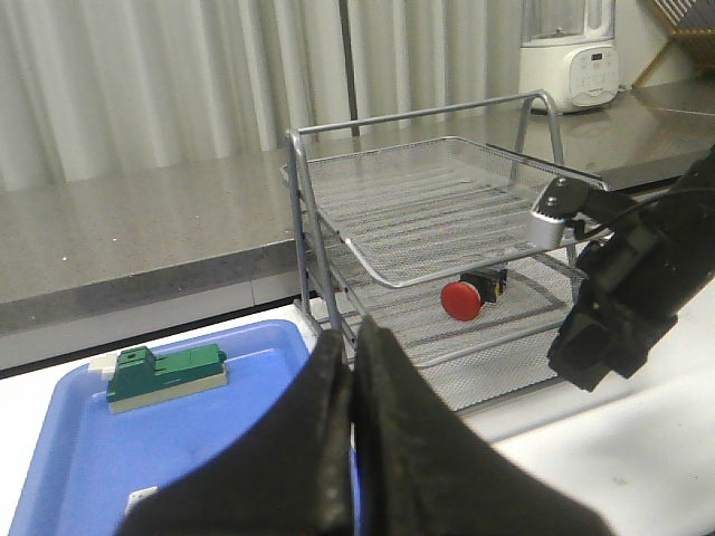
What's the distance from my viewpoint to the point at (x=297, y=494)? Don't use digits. Six centimetres
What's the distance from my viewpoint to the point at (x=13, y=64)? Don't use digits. One hundred fifteen centimetres
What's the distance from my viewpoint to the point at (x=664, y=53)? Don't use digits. One hundred eighty centimetres
